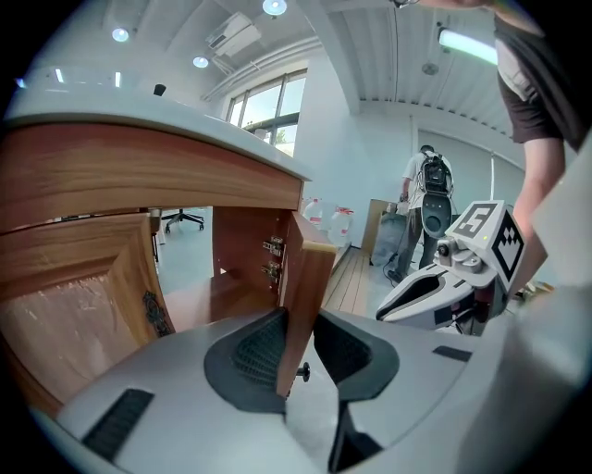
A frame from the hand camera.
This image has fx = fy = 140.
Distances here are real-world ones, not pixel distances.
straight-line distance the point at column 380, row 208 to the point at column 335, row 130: 70.3in
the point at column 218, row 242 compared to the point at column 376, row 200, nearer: the point at column 218, row 242
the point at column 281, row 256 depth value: 14.4in
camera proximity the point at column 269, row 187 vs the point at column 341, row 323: the point at column 341, row 323
